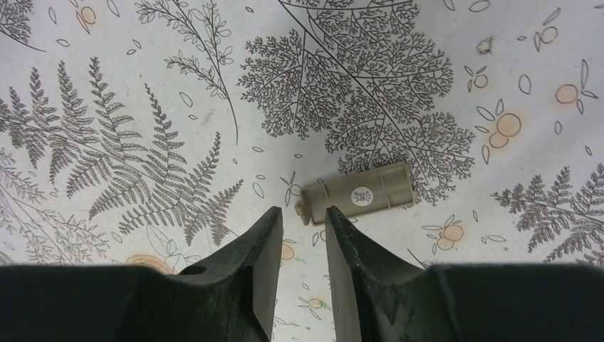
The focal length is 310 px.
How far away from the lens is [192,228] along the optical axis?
0.186m

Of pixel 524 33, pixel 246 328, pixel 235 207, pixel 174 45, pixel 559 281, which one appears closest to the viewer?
pixel 559 281

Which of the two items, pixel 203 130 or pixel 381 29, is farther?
pixel 203 130

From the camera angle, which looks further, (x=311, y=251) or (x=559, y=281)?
(x=311, y=251)

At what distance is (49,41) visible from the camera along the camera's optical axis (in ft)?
0.504

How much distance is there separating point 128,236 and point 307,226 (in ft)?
0.385

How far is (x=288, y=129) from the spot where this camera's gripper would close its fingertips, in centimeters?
4.2

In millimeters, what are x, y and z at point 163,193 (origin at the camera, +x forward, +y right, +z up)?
(179, -83, -11)

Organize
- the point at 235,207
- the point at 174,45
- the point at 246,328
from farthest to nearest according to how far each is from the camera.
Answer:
1. the point at 235,207
2. the point at 174,45
3. the point at 246,328

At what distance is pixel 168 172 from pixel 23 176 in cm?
10.0

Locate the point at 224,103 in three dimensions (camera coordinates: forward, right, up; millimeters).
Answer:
(153, -40, 35)

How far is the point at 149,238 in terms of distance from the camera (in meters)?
0.194

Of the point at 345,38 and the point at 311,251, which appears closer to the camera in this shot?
the point at 345,38

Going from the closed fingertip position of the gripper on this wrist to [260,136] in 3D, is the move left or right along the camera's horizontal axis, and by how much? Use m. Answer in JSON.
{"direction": "left", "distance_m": 0.022}

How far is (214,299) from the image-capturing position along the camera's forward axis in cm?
4.7

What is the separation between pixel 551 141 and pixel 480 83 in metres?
0.043

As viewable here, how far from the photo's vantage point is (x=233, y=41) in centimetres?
14.1

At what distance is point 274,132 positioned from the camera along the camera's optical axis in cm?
15.5

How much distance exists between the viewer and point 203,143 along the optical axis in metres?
0.163

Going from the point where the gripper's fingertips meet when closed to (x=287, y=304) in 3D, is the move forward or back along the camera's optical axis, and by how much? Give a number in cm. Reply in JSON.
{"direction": "forward", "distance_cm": 4.9}

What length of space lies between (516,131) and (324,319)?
6.03 inches

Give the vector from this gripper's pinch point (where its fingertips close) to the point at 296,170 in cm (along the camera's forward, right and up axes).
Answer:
(1.2, -0.3, 2.0)

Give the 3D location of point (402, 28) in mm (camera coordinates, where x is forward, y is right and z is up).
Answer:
(129, 41, 62)

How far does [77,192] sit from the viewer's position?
188 mm

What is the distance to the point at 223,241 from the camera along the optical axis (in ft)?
0.611

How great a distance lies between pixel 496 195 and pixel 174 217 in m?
0.177

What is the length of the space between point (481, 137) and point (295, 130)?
8.7 cm
